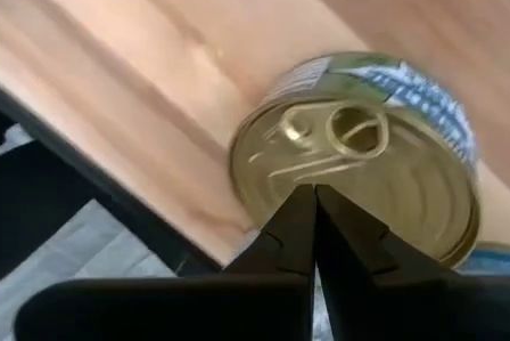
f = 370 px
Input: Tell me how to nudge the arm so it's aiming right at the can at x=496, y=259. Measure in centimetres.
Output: right 8.0cm, down 4.7cm
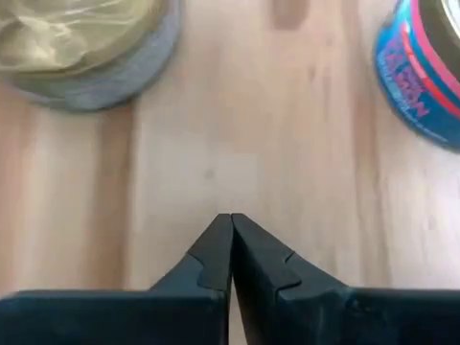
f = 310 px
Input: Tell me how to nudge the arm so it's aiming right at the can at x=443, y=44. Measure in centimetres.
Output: right 6.0cm, up 6.1cm
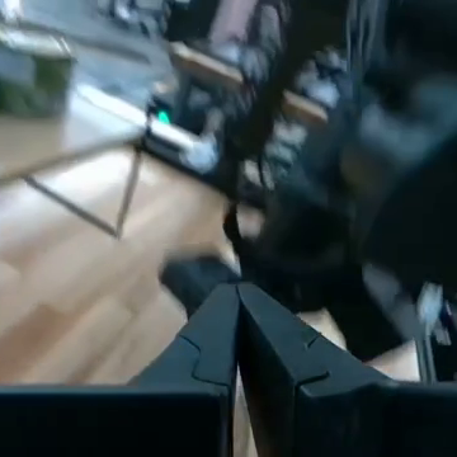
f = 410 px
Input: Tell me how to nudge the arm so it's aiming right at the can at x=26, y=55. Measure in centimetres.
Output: left 15.9cm, up 7.8cm
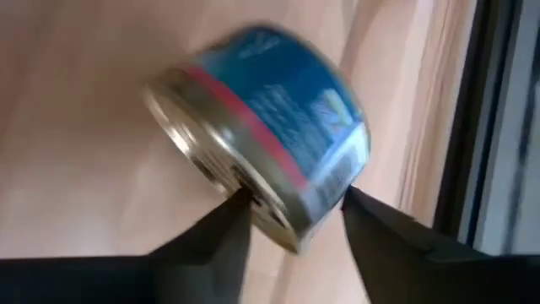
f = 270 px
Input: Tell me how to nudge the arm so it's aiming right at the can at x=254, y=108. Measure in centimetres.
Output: left 1.7cm, up 4.0cm
